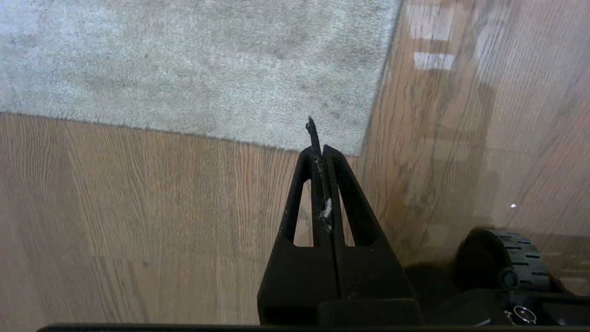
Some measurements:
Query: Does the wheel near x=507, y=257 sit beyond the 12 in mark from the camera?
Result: yes
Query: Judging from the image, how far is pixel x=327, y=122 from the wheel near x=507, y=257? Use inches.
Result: The distance is about 13.1 in.
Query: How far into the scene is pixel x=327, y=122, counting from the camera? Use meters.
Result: Looks like 0.442 m.
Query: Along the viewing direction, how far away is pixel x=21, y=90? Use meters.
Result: 0.459 m.
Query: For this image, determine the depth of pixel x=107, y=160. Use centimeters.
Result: Close to 51.1 cm.
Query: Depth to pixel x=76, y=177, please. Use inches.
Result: 21.0 in, roughly.
